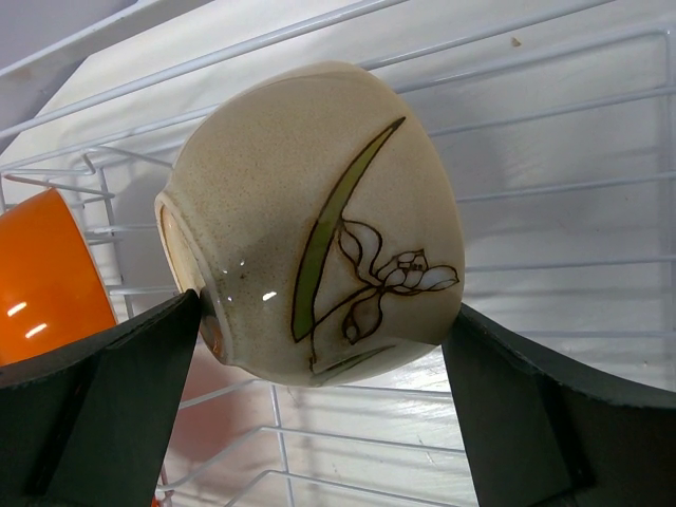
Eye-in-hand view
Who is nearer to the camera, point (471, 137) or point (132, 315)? Point (471, 137) is closer to the camera.
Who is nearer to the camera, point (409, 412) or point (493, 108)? Point (493, 108) is closer to the camera.
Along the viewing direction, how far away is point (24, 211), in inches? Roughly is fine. Roughly 8 in.
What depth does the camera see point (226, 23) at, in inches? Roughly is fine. Approximately 9 in.
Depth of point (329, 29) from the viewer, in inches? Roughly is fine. About 8 in from the camera.
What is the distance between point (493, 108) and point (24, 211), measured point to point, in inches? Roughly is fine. About 9 in.
